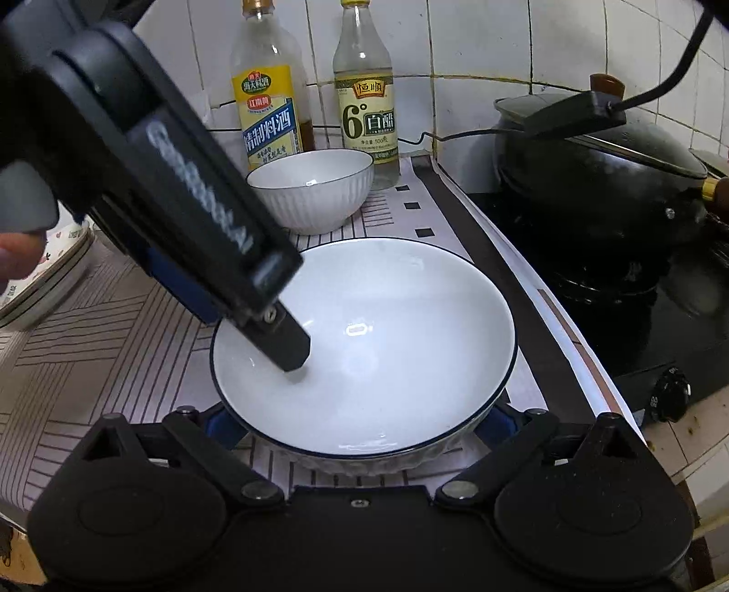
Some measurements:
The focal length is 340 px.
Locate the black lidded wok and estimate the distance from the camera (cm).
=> (x=602, y=173), 23.2cm
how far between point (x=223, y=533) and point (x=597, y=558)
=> 6.1cm.
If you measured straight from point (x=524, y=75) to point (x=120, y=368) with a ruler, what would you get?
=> 57.2cm.
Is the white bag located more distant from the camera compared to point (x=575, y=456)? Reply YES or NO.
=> No white bag in this image.
